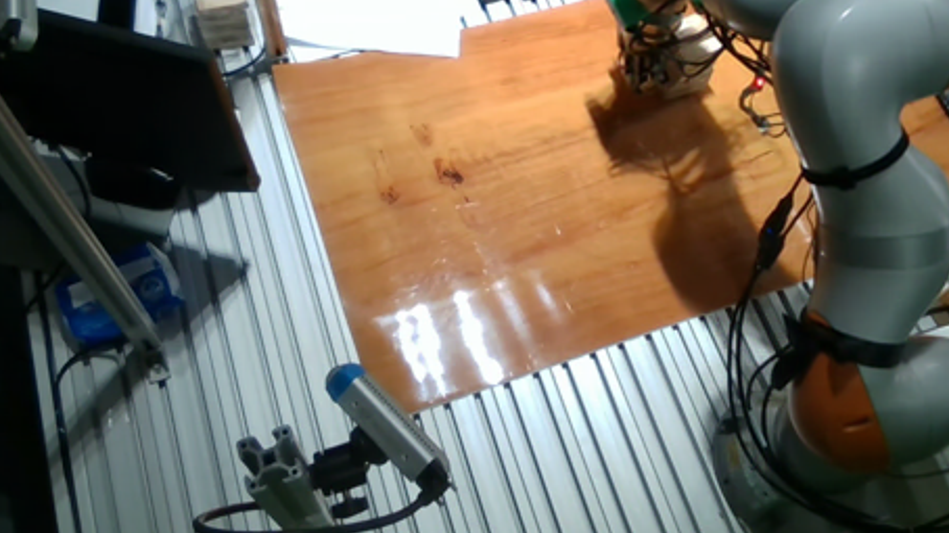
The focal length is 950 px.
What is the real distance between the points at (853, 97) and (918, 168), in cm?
10.5
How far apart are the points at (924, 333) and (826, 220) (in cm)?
18.6
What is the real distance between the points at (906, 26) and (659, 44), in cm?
57.9
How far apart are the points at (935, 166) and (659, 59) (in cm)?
59.0
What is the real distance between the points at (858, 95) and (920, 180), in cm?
11.4
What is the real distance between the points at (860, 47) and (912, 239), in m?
0.20
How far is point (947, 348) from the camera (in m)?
1.01
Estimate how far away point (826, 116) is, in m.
0.88
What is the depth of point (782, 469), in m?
1.16
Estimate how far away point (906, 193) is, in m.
0.90
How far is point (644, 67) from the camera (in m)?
1.48
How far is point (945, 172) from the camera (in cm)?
93.4
